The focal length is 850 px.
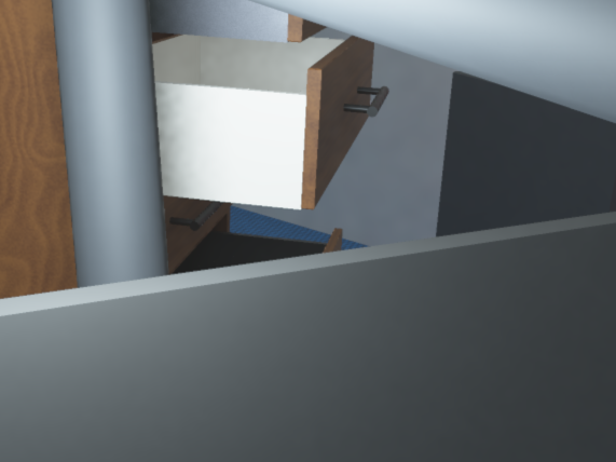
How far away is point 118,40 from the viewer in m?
0.55

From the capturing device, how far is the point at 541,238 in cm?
56.7

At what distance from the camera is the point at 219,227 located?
1.24m

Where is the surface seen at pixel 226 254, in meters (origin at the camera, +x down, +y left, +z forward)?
(0.034, 0.118, 1.234)

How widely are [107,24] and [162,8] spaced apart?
17.4 cm

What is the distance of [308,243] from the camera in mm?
1206

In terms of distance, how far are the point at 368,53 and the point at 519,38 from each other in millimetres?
777

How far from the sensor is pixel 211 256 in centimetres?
123.9

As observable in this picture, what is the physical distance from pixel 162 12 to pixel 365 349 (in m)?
0.35

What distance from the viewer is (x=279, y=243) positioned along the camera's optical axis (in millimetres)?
1214

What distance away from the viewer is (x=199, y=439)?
1.596ft

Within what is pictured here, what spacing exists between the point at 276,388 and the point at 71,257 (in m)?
0.34

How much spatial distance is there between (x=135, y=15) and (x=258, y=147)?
202 millimetres

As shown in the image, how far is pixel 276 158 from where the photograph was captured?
73.4 centimetres

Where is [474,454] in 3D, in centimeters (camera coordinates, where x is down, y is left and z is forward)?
(15.9, -11.8, 60.4)

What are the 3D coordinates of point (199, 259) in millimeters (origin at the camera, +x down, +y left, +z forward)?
(42, 158, 1245)

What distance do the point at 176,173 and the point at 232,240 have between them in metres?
0.47

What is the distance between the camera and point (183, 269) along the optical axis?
1.25 metres
